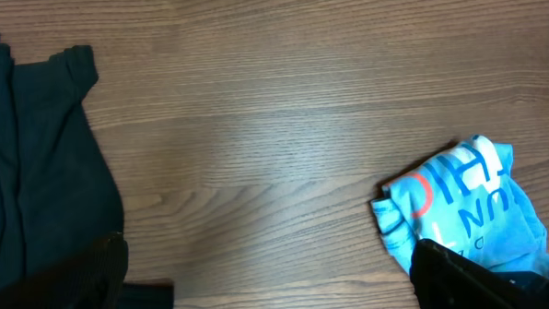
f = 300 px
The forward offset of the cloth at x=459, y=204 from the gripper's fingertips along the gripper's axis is 201mm.
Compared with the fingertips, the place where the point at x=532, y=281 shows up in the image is lower.
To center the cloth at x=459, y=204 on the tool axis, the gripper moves 213mm right and 137mm down.
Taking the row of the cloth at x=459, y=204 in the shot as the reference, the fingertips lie below it.
